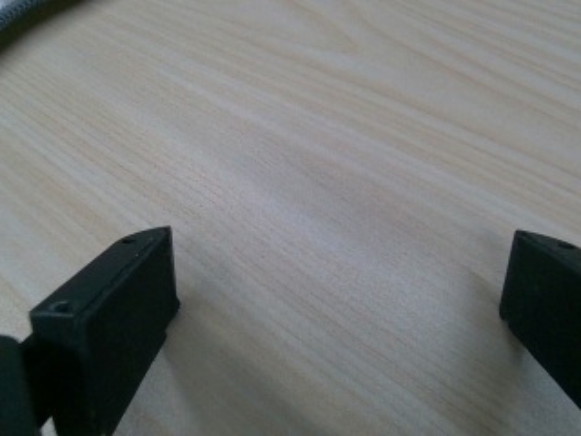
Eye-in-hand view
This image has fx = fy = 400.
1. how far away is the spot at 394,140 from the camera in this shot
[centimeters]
Depth: 12.6 cm.
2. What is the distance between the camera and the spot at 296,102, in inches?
Maybe 5.3 in.
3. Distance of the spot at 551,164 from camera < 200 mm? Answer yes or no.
Yes
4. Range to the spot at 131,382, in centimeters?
6.9 cm from the camera.
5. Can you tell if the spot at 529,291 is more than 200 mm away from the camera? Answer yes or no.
No
